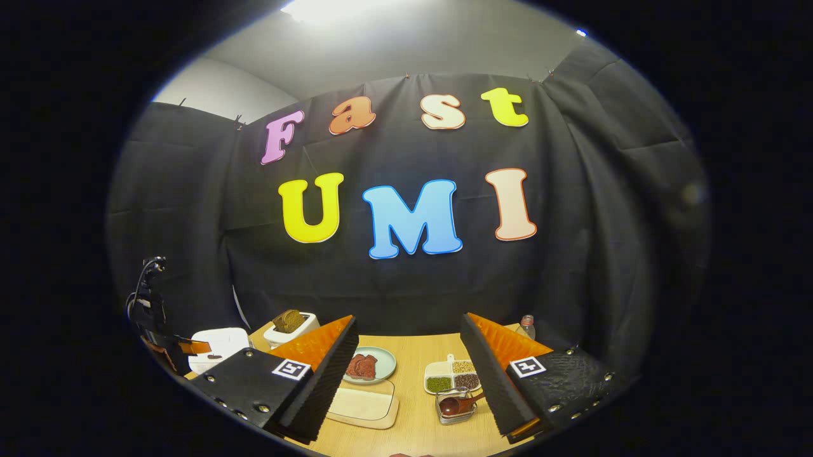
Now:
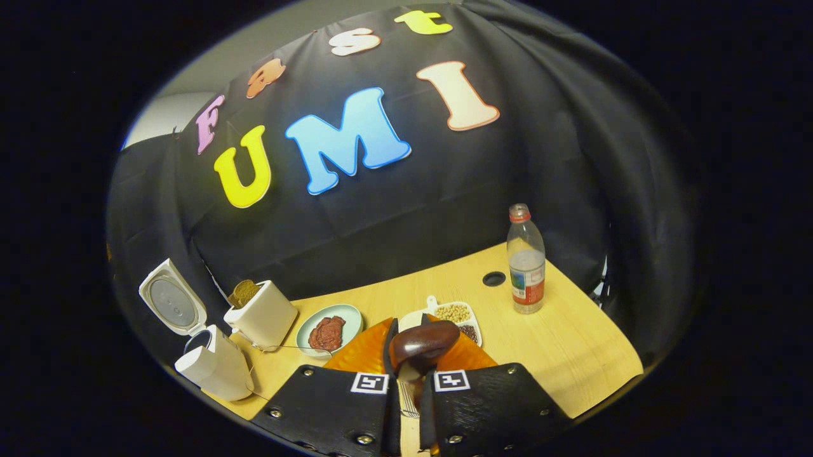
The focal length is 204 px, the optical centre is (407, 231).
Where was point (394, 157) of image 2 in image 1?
[447, 250]
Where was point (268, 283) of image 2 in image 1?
[313, 316]
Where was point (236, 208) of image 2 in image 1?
[291, 238]
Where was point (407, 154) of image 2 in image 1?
[458, 250]
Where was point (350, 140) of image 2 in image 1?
[418, 224]
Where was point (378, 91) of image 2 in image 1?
[452, 186]
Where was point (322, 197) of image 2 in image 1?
[379, 262]
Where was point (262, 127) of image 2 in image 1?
[341, 176]
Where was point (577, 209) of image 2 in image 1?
[566, 307]
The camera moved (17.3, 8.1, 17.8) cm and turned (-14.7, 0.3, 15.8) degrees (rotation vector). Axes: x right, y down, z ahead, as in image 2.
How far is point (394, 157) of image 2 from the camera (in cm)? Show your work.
Same point in image 1: (447, 250)
Lens distortion: too large to triangulate
Depth ≈ 55.3 cm
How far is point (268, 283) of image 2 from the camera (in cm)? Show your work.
Same point in image 1: (313, 316)
Lens distortion: too large to triangulate
Depth ≈ 50.6 cm
